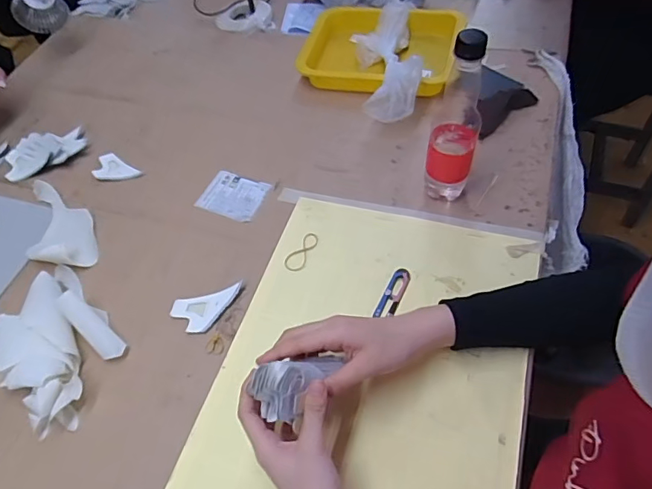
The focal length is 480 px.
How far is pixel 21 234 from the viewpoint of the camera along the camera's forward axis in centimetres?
67.0

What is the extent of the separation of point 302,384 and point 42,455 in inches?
11.84

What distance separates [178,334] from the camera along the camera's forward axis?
55.6 cm

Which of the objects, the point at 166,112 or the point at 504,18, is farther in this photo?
the point at 504,18

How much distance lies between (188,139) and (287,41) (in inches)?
11.60

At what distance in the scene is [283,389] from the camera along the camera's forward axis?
0.404 m

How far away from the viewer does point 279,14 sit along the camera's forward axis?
3.448ft

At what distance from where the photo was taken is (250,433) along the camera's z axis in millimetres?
418

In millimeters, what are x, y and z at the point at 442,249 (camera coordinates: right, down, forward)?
(141, 6, 589)

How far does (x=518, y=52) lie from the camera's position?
792mm

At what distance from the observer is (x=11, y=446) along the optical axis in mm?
501

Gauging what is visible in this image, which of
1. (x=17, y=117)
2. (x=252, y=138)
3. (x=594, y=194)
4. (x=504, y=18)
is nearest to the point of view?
(x=252, y=138)

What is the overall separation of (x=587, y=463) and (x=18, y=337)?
554mm

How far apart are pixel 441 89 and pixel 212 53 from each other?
0.429 m

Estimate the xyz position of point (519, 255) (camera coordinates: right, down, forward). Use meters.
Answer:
(0.229, 0.013, 0.574)

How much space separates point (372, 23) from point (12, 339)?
73.3cm

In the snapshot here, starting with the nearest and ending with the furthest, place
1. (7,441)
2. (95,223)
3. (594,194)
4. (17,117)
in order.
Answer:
(7,441) < (95,223) < (17,117) < (594,194)

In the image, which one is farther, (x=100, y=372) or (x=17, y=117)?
(x=17, y=117)

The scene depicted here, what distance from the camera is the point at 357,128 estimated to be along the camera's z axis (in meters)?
0.731

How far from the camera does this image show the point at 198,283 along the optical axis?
1.952 ft

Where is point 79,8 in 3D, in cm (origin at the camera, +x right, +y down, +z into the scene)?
(-53.1, -50.9, 104.1)

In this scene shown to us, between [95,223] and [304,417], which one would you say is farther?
[95,223]

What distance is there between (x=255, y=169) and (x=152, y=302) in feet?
0.788
